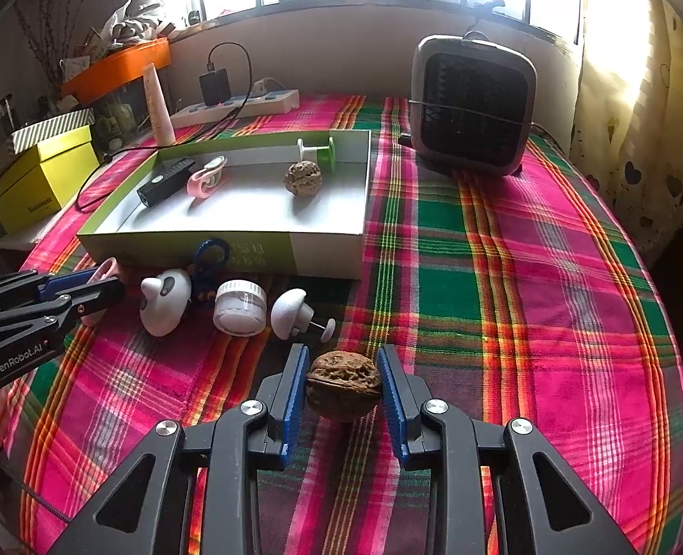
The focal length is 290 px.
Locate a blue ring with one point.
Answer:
(212, 257)

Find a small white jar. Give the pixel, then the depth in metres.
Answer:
(240, 306), 0.129 metres

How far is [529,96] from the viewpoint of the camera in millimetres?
171

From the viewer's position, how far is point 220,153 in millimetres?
259

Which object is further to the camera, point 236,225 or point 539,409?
point 236,225

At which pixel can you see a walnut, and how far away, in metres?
(343, 384), 0.100 metres

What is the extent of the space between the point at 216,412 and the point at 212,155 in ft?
0.824

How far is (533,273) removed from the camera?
0.165m

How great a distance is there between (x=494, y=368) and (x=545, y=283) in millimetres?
80

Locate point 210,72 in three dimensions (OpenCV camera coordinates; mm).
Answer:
(-229, -361, 370)

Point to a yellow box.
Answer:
(44, 178)

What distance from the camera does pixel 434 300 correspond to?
15.5 centimetres

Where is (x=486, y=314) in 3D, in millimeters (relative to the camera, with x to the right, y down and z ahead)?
(82, 21, 147)

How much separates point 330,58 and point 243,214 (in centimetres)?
45.4

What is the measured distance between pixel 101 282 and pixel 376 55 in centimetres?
56.9

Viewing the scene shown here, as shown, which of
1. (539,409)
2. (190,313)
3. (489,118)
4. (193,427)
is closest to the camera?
(193,427)

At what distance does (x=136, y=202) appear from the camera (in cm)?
23.7

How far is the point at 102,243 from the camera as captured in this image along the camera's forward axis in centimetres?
16.6

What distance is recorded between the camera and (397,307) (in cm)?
15.3

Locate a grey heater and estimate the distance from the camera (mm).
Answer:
[472, 107], 200 mm

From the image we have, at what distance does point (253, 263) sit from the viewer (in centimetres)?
16.5

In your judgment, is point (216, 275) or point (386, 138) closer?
point (216, 275)

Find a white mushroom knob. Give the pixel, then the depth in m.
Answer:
(291,313), 0.129 m
